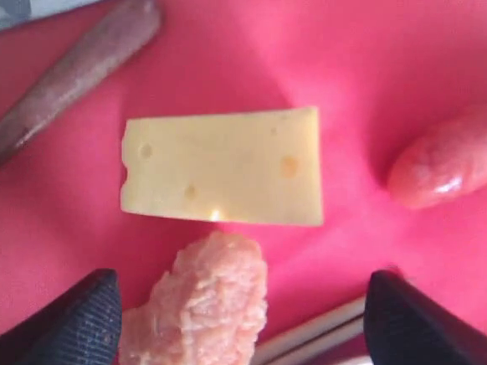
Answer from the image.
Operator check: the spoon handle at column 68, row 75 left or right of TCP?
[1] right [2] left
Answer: 2
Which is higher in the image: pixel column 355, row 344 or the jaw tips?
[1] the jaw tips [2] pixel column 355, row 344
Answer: 1
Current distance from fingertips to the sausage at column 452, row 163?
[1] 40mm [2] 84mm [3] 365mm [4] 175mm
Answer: 2
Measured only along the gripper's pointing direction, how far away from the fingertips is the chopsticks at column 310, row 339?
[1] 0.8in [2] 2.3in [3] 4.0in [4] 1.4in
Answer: 1
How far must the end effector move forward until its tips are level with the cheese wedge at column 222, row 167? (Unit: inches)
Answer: 0.6in
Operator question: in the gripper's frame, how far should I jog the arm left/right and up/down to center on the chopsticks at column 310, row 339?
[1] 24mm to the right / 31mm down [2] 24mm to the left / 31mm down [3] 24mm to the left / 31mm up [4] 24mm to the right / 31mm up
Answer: 1
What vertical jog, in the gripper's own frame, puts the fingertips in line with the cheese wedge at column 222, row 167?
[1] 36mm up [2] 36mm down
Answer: 1
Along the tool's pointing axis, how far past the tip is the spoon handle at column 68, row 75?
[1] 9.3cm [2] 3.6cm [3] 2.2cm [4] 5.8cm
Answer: 2
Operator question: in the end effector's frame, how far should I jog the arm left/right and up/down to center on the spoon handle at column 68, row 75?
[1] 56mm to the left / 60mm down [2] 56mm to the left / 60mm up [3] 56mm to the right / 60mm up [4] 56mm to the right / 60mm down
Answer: 2
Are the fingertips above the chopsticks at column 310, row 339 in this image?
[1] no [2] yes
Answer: 2
